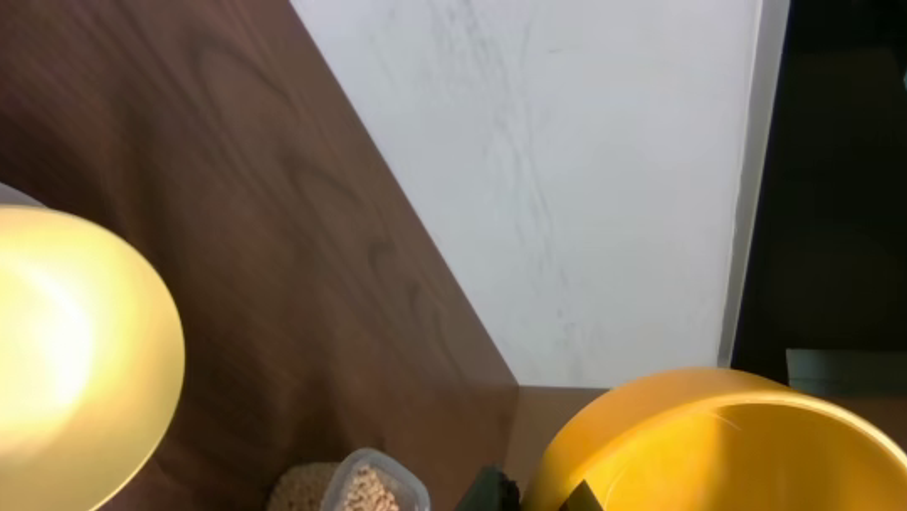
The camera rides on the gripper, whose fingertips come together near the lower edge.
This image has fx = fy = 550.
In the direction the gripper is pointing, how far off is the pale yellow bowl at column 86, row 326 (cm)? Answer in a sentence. The forward offset of the pale yellow bowl at column 86, row 326 from the gripper's fingertips along the approach axis is 13.7 cm.
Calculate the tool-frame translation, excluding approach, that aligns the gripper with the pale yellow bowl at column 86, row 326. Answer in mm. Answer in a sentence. To center the pale yellow bowl at column 86, row 326 on the tool axis, the gripper moves 196 mm left and 42 mm down.
